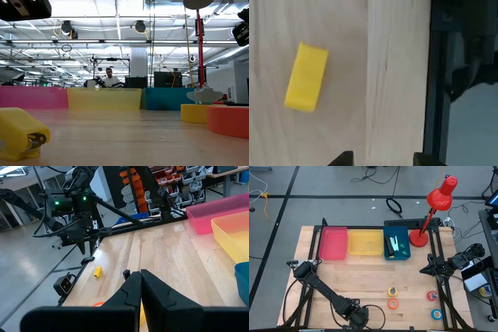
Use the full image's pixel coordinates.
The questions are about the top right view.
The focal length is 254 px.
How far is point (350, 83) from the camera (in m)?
0.17
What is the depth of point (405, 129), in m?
0.18
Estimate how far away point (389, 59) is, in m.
0.17
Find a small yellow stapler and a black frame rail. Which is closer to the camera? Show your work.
Small yellow stapler: pixel (308, 88), depth: about 14.1 cm
Black frame rail: pixel (438, 89), depth: about 18.1 cm
Depths: 14.1 < 18.1
Closer: small yellow stapler
